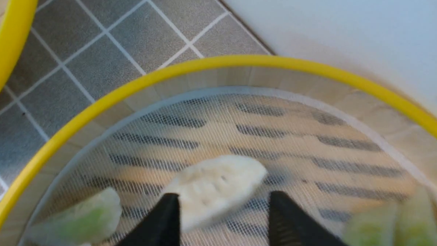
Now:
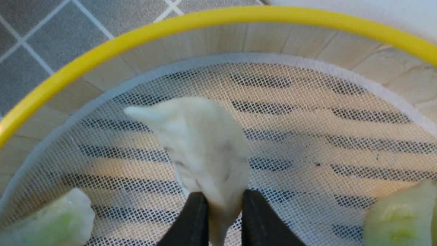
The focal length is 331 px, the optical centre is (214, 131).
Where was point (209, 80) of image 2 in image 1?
[218, 106]
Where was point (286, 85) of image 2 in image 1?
[280, 114]
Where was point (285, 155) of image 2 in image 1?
[278, 171]
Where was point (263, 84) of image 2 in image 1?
[262, 113]
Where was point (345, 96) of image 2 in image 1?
[327, 126]
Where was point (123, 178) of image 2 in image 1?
[144, 183]
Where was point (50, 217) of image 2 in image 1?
[85, 211]
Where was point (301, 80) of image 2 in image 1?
[293, 111]
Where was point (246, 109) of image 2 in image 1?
[247, 132]
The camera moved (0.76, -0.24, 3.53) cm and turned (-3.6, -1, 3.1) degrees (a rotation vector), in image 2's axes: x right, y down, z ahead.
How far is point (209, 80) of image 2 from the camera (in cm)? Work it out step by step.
In image 1: (218, 106)
Lens distortion: small
Without the rotation = (218, 106) rotated by (3.6, 1, -3.1) degrees = (222, 85)
Disparity in x = 222 - 209 = 13 px
Pixels from centre = 222 - 214 = 8 px
Depth = (focal length · move right - pixels from centre · move ahead) / disparity = (331 · 0.76 - 8 · 3.53) / 13 = (251.56 - 28.24) / 13 = 223.32 / 13 = 17.2 cm
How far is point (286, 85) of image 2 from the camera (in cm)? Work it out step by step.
In image 1: (280, 114)
Lens distortion: small
Without the rotation = (280, 114) rotated by (3.6, 1, -3.1) degrees = (285, 89)
Disparity in y = 89 - 85 = 4 px, too small to triangulate
Depth by eye ≈ 16.4 cm
